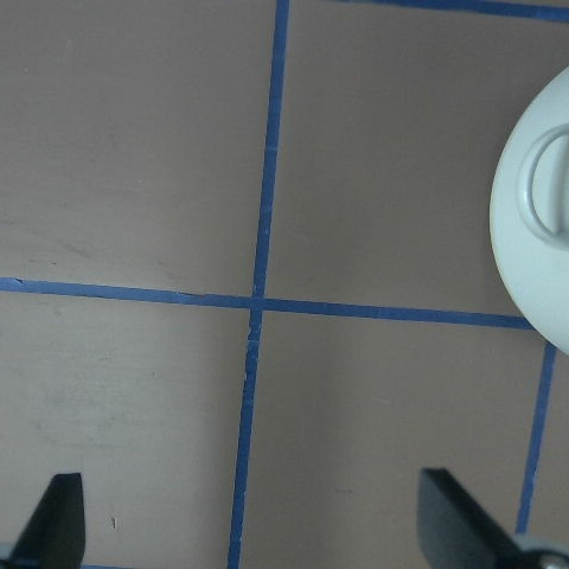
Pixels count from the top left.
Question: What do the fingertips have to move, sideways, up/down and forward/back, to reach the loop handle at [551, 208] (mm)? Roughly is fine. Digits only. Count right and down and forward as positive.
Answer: (191, -86, 169)

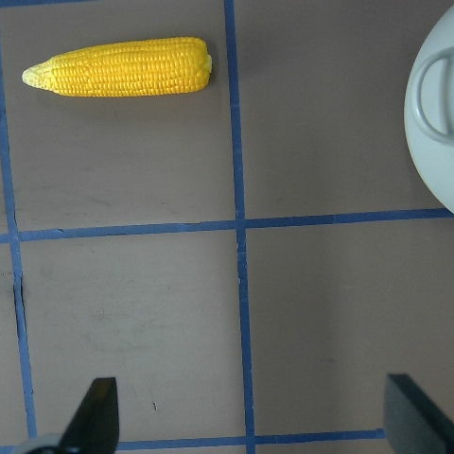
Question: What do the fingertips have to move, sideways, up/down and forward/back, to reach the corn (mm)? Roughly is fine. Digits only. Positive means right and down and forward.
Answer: (-98, -179, 264)

